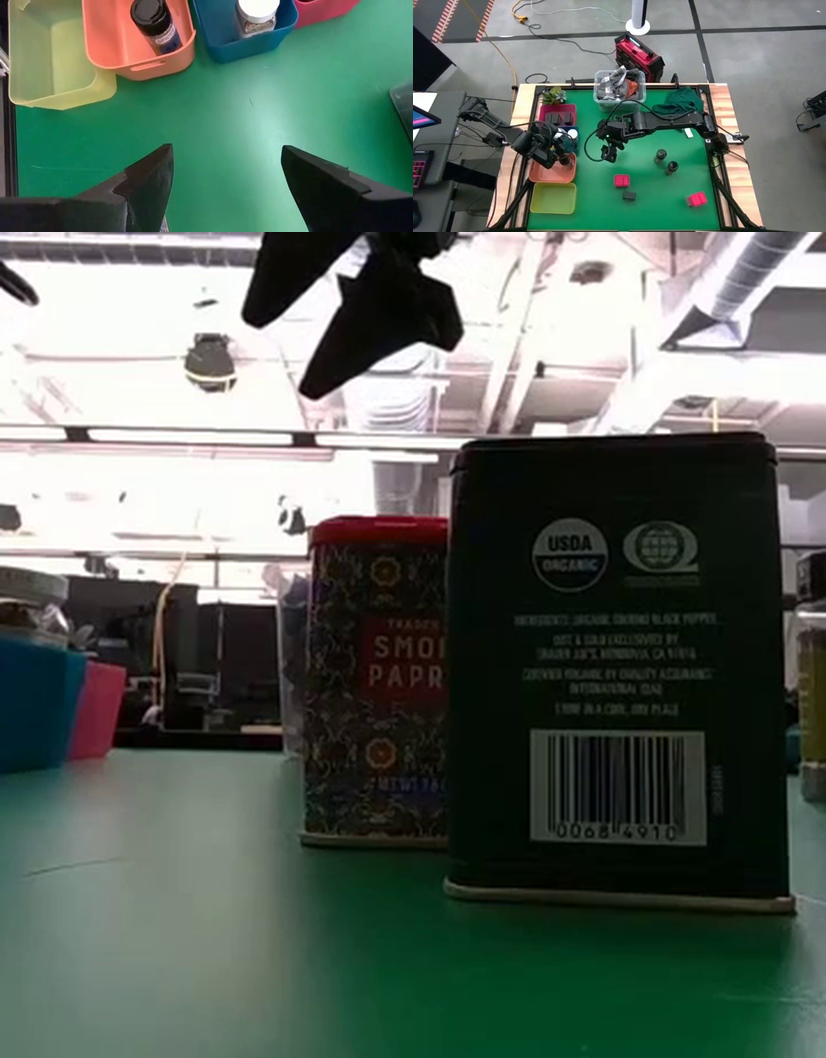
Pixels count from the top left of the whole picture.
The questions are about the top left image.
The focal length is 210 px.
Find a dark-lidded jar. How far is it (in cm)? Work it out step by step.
Location: (151, 23)
Opposite edges: (140, 31), (171, 18)
Size in pixels = sqrt((171 - 140)^2 + (31 - 18)^2) = 34 px
Physical size ≈ 4.0 cm
Distance from the camera = focal length * physical size / size in pixels = 210 * 4.0 / 34 = 24.7 cm
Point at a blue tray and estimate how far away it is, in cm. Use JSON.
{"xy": [219, 39], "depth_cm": 34.3}
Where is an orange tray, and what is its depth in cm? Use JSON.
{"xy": [116, 52], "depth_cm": 33.3}
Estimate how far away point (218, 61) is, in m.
0.324
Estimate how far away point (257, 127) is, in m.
0.309
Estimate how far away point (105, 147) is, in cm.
32.5
